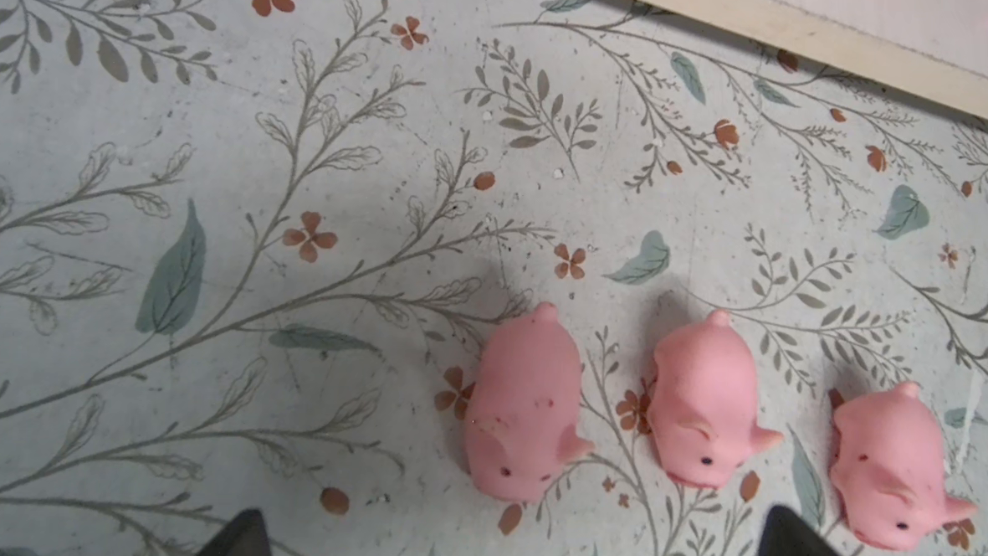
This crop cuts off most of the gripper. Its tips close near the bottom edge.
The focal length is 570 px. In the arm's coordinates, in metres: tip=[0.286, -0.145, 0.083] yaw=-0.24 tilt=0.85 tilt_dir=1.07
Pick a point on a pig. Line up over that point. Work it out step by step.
Pig: pixel (900, 502)
Spot straight below the gripper: (435, 503)
Error right in the picture ≈ 0.142 m
Error up in the picture ≈ -0.002 m
Picture right, in the arm's axes = (cos(yaw), sin(yaw)) = (cos(-0.24), sin(-0.24)) = (0.971, -0.238)
Picture up, in the arm's axes = (-sin(yaw), cos(yaw)) = (0.238, 0.971)
Move = error right × picture right + error up × picture up = 0.142 × (0.971, -0.238) + (-0.002) × (0.238, 0.971) = (0.137, -0.036) m
Goal = tip + move = (0.286, -0.145) + (0.137, -0.036) = (0.423, -0.181) m
Distance to move = √(0.137² + (-0.036)²) = 0.142 m
Lined up before moving (within 0.02 m)? 0.142 ≥ 0.02, so no
